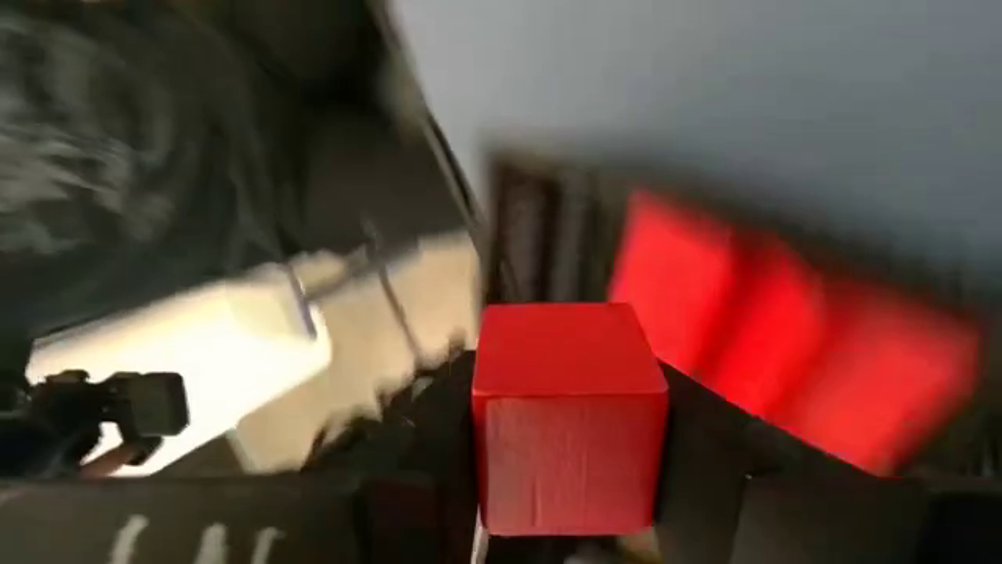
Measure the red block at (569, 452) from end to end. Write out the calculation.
Real span: about 4.1 cm
Edges: (569, 304), (569, 533)
Apparent span = 533 - 304 = 229 px
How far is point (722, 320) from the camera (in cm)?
15.8
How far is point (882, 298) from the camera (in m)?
0.136
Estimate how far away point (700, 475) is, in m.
0.070
